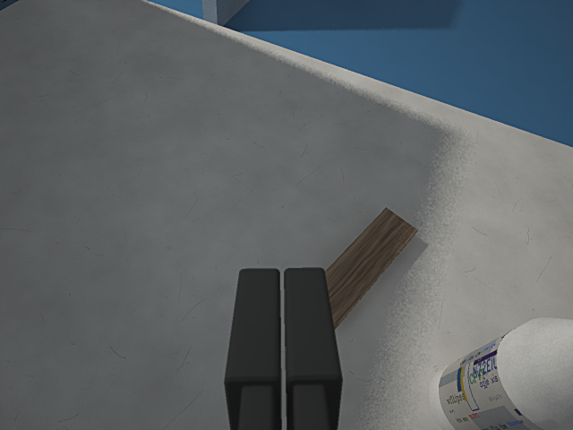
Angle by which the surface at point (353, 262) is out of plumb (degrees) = 90
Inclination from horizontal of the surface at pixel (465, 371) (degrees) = 90
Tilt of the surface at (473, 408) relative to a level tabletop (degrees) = 90
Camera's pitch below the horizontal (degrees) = 55
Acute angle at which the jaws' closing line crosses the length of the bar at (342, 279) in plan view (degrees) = 47
